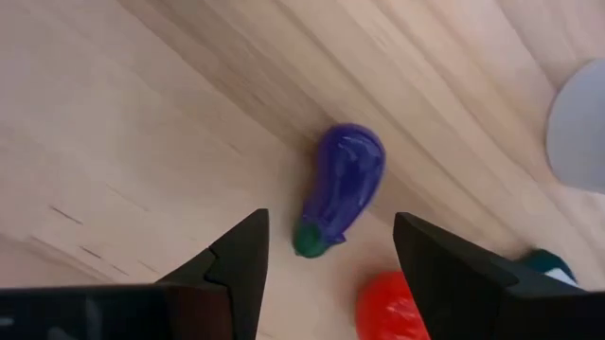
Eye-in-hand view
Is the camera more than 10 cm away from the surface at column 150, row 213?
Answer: yes
